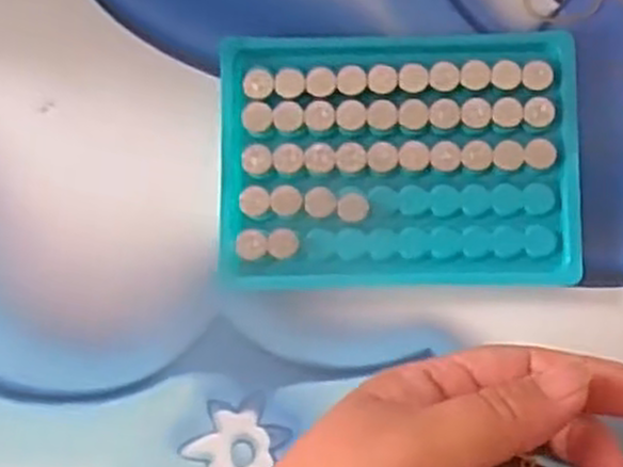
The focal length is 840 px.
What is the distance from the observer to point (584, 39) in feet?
1.019

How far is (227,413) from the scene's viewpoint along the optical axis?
0.317m

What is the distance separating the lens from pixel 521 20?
317 millimetres

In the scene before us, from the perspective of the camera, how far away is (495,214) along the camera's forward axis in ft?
1.008

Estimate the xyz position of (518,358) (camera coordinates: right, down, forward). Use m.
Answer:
(0.066, 0.040, 0.260)

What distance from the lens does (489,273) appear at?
30.6 centimetres

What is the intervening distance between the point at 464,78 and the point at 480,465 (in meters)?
0.147

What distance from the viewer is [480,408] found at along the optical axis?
9.11 inches

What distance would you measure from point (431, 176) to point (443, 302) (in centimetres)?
4.7

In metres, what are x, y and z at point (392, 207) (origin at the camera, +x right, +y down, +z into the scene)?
(0.030, -0.010, 0.312)

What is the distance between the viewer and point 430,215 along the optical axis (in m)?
0.310

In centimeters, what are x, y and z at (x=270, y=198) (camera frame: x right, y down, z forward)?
(-1.4, -1.3, 31.4)

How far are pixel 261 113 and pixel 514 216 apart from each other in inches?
4.00

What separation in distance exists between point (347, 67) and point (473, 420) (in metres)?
0.146

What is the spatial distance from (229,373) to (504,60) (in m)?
0.155

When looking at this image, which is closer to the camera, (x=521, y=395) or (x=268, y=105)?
(x=521, y=395)

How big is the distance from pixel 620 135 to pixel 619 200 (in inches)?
0.98

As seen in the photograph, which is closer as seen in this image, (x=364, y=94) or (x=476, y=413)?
(x=476, y=413)

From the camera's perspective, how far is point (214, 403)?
12.53 inches

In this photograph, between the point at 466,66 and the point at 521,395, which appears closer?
the point at 521,395

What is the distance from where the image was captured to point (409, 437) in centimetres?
22.7
